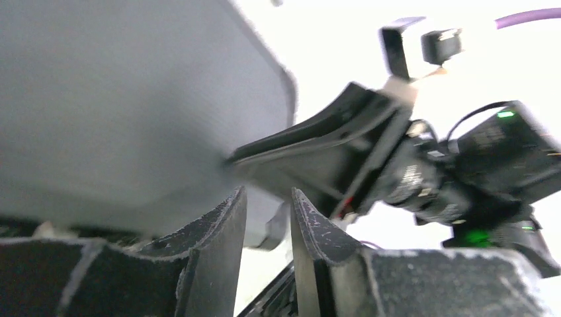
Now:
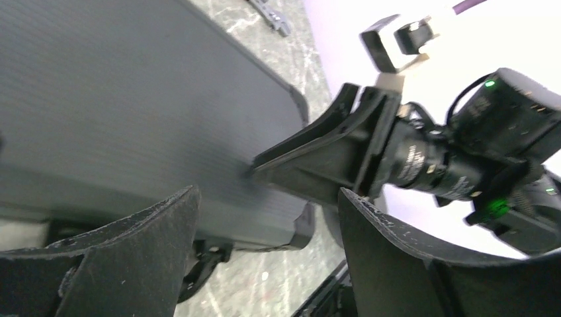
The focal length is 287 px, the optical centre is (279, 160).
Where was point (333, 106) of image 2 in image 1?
[333, 106]
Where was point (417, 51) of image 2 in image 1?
[439, 63]
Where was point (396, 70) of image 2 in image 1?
[410, 79]
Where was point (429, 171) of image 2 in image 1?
[422, 194]
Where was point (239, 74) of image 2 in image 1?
[230, 46]
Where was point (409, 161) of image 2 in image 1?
[404, 181]
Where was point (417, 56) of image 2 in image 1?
[437, 69]
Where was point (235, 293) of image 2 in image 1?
hidden
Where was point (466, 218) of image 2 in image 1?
[442, 242]
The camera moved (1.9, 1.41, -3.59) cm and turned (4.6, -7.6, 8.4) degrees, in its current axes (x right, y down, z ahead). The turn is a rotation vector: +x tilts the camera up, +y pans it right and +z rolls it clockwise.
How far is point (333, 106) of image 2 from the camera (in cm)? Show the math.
Same point in image 1: (333, 106)
Lens distortion: small
With the camera's turn undone = (333, 106) rotated by (-4.6, 7.6, -8.4) degrees = (365, 118)
Parallax in x = 365 - 333 = 32 px
Pixels from centre = 365 - 279 = 86 px
Depth = (focal length · move right - pixels from centre · move ahead) / parallax = (287 · 1.9 - 86 · (-3.59)) / 32 = (545.3 - (-308.74)) / 32 = 854.04 / 32 = 26.7 cm
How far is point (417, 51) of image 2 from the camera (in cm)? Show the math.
Same point in image 1: (439, 63)
Lens distortion: small
With the camera's turn undone = (439, 63) rotated by (-4.6, 7.6, -8.4) degrees = (472, 55)
Parallax in x = 472 - 417 = 55 px
Pixels from centre = 472 - 279 = 193 px
Depth = (focal length · move right - pixels from centre · move ahead) / parallax = (287 · 1.9 - 193 · (-3.59)) / 55 = (545.3 - (-692.87)) / 55 = 1238.17 / 55 = 22.5 cm
